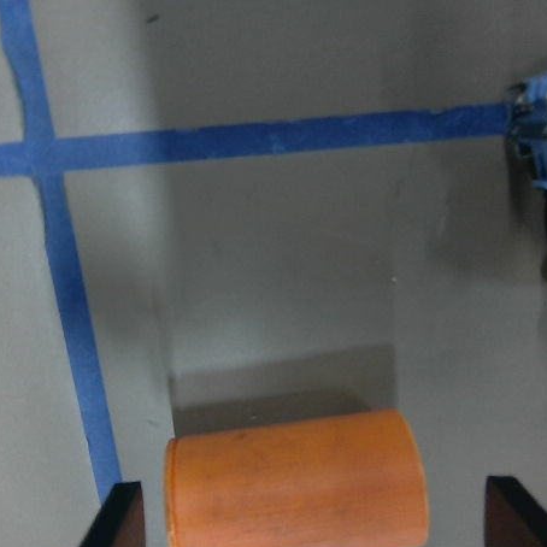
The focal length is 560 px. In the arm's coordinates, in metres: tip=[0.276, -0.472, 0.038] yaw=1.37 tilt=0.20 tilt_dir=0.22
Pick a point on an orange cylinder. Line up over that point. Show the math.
Orange cylinder: pixel (328, 488)
Going straight down, the gripper lands at: (302, 463)
Error right in the picture ≈ 0.007 m
Error up in the picture ≈ -0.006 m
Picture right, in the arm's axes = (cos(yaw), sin(yaw)) = (cos(1.37), sin(1.37)) = (0.199, 0.980)
Picture up, in the arm's axes = (-sin(yaw), cos(yaw)) = (-0.980, 0.199)
Move = error right × picture right + error up × picture up = 0.007 × (0.199, 0.980) + (-0.006) × (-0.980, 0.199) = (0.007, 0.006) m
Goal = tip + move = (0.276, -0.472) + (0.007, 0.006) = (0.283, -0.466) m
Length of the move = √(0.007² + 0.006²) = 0.009 m
Lined up already (within 0.02 m)? 0.009 < 0.02, so yes
